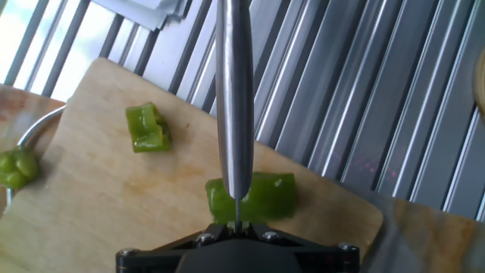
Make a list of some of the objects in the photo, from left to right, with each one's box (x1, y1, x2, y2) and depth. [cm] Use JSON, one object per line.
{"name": "wooden cutting board", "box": [0, 59, 383, 273], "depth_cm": 33.4}
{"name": "green pepper piece", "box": [0, 146, 39, 190], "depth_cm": 31.5}
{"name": "green pepper piece", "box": [126, 102, 171, 152], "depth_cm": 31.9}
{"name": "green pepper piece", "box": [205, 173, 296, 224], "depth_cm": 31.5}

